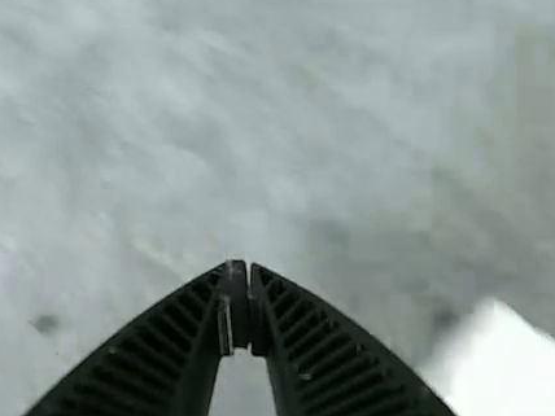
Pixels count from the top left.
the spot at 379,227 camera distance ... 0.16 metres
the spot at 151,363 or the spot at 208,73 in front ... The spot at 151,363
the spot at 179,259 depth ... 0.16 metres
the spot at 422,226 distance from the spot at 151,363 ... 0.09 metres
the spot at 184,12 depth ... 0.14 metres
